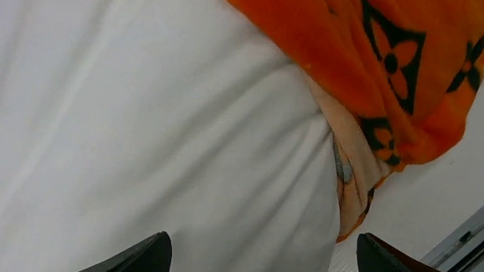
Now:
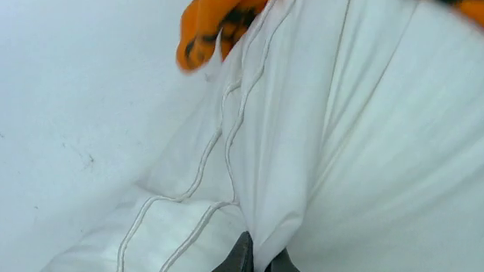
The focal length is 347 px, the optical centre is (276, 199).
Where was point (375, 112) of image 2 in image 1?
out of view
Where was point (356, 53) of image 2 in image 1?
out of view
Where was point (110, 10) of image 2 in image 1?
out of view
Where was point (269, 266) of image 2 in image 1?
on the gripper
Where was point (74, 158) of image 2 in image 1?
out of view
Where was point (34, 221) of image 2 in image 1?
out of view
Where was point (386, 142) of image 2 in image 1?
out of view
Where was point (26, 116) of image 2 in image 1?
out of view
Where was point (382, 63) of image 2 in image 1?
out of view
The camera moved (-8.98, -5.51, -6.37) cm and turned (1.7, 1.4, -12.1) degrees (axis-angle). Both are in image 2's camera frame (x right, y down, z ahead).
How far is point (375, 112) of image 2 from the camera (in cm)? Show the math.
Match in image 1: out of view, so can't triangulate
Depth ≈ 16.6 cm
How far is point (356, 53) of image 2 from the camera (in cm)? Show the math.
Match in image 1: out of view, so can't triangulate
Depth ≈ 16.3 cm
